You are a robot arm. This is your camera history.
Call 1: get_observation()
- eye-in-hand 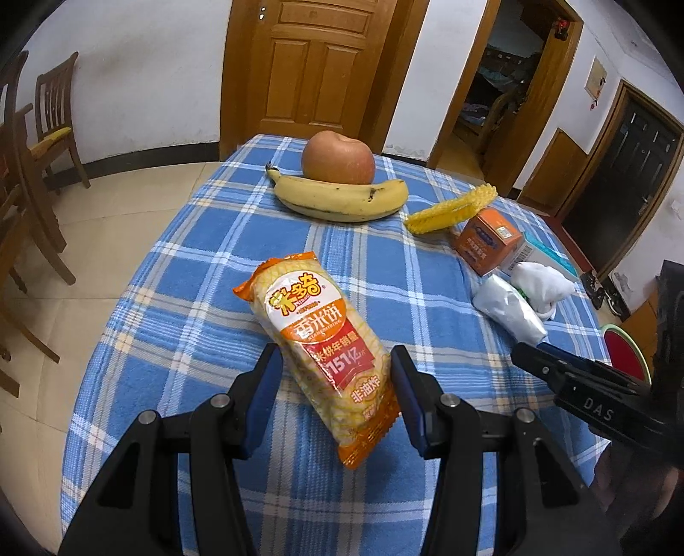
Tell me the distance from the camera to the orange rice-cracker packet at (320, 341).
The camera is 0.106 m from the orange rice-cracker packet at (320, 341).

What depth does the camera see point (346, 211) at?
The camera is 0.218 m from point (346, 211).

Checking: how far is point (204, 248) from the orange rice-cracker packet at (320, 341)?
Around 0.137 m.

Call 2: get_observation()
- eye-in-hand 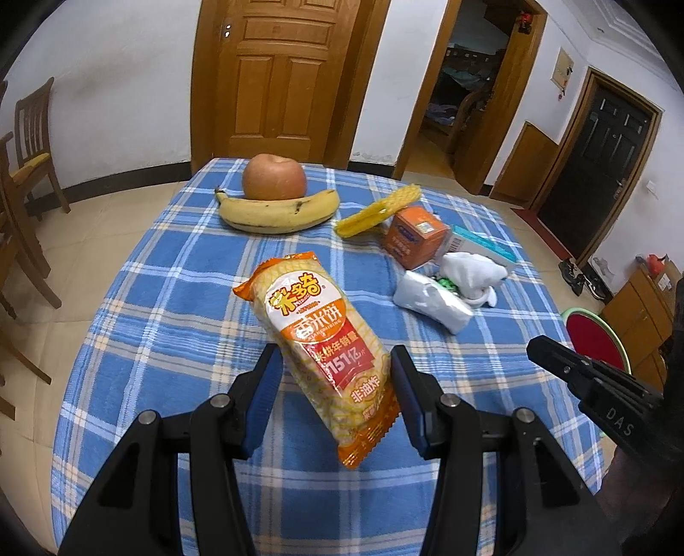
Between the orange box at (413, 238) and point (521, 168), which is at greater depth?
Point (521, 168) is deeper.

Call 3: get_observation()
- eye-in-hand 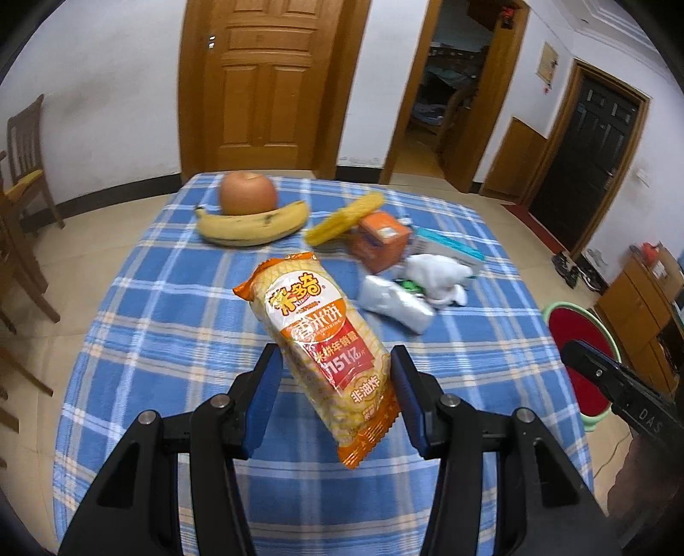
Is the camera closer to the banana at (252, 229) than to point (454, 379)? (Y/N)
N.

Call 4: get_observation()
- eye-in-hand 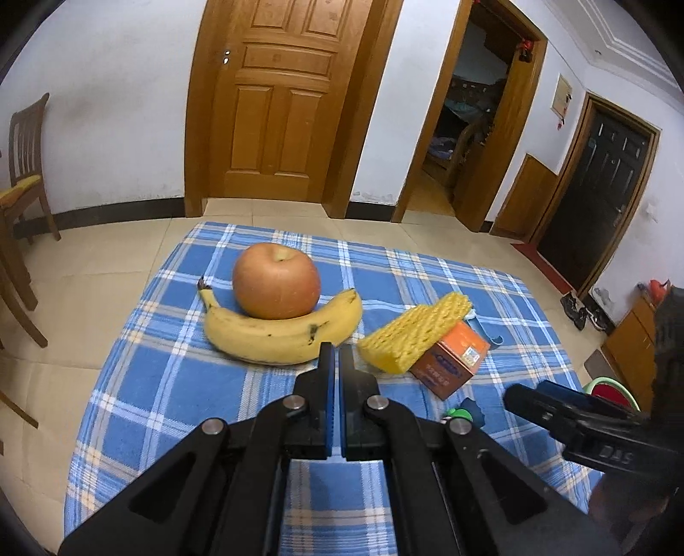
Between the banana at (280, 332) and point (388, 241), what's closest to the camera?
The banana at (280, 332) is closest.

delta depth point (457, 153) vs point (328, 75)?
Estimated 1.609 m.

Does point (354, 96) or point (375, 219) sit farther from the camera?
Looks like point (375, 219).

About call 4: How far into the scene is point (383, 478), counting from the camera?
Around 0.142 m.

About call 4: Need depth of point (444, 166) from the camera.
Depth: 3.112 m.

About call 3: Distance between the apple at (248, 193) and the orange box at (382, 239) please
They're about 0.158 m apart.

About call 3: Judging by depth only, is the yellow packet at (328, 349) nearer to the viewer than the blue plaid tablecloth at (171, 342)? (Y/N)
Y.

